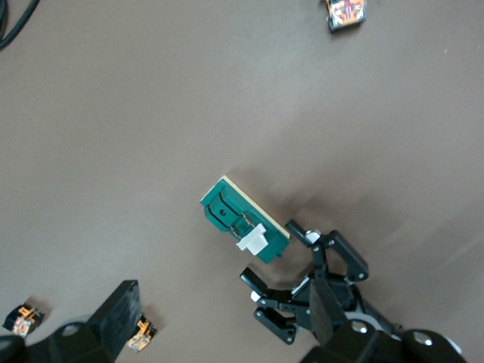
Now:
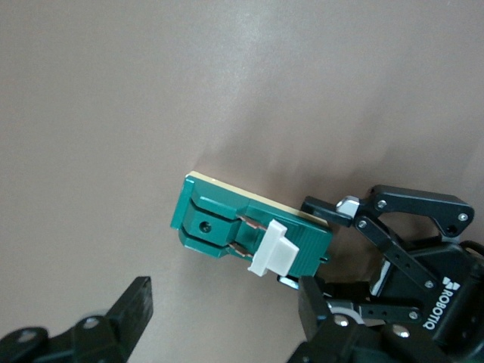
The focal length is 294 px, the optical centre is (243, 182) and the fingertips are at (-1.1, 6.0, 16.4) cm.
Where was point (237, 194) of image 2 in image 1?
[246, 200]
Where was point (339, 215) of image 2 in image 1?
[305, 239]
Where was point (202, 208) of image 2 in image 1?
[225, 202]
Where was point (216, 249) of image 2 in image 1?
[223, 227]
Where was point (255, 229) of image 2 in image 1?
[248, 224]
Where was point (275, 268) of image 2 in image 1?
[251, 249]
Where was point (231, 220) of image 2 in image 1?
[238, 214]
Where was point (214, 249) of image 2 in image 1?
[222, 226]
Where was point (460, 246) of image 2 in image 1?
[349, 286]
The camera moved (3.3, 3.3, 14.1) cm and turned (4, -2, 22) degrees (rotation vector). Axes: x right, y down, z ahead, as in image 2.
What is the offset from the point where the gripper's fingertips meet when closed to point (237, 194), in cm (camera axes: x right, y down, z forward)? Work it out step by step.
Same point in image 1: (246, 200)
Lens distortion: small
Without the rotation = (246, 200) rotated by (-4, 2, -22) degrees = (267, 216)
Parallax in x = 267 - 237 = 30 px
Pixels from centre = 267 - 243 = 24 px
Depth = (focal length * move right - pixels from centre * move ahead) / parallax = (294 * 3.3 - 24 * 14.1) / 30 = (970.2 - 338.4) / 30 = 631.8 / 30 = 21.1 cm
Right of the camera = (x - centre x) * depth / focal length = (237 - 243) * 21.1 / 294 = -0.4 cm
Down from the camera = (y - centre y) * depth / focal length = (194 - 182) * 21.1 / 294 = 0.9 cm
From the fingertips = (right, down, depth) - fingertips = (-0.4, 0.9, 21.1) - (-1.1, 6.0, 16.4) = (0.7, -5.1, 4.7) cm
Is that point where the fingertips would close? no
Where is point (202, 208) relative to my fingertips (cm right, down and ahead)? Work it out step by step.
Same point in image 1: (225, 202)
Lens distortion: small
Without the rotation = (225, 202) rotated by (-4, 2, -22) degrees = (248, 226)
Parallax in x = 248 - 202 = 46 px
Pixels from centre = 248 - 243 = 5 px
Depth = (focal length * move right - pixels from centre * move ahead) / parallax = (294 * 3.3 - 5 * 14.1) / 46 = (970.2 - 70.5) / 46 = 899.7 / 46 = 19.6 cm
Right of the camera = (x - centre x) * depth / focal length = (202 - 243) * 19.6 / 294 = -2.7 cm
Down from the camera = (y - centre y) * depth / focal length = (208 - 182) * 19.6 / 294 = 1.7 cm
From the fingertips = (right, down, depth) - fingertips = (-2.7, 1.7, 19.6) - (-1.1, 6.0, 16.4) = (-1.6, -4.3, 3.2) cm
Is that point where the fingertips would close? no
